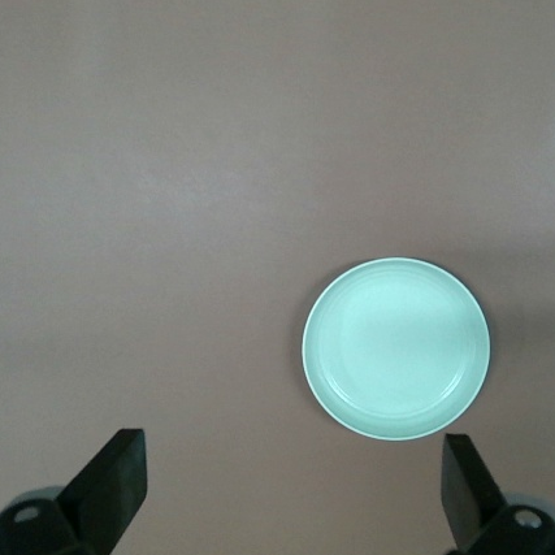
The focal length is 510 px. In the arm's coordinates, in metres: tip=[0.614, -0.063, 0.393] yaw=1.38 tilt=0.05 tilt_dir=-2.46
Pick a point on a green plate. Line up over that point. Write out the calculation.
Green plate: pixel (394, 346)
Where the gripper would land: (331, 304)
Error right in the image ~ 0.070 m
Error up in the image ~ -0.050 m
Image right, in the arm's axes = (cos(yaw), sin(yaw)) = (cos(1.38), sin(1.38)) = (0.190, 0.982)
Image up, in the arm's axes = (-sin(yaw), cos(yaw)) = (-0.982, 0.190)
Move = error right * image right + error up * image up = 0.070 * (0.190, 0.982) + (-0.050) * (-0.982, 0.190) = (0.062, 0.059) m
Goal = tip + move = (0.614, -0.063) + (0.062, 0.059) = (0.676, -0.004) m
Length of the move = sqrt(0.062**2 + 0.059**2) = 0.086 m
Lined up before moving (within 0.02 m)? 0.086 >= 0.02, so no
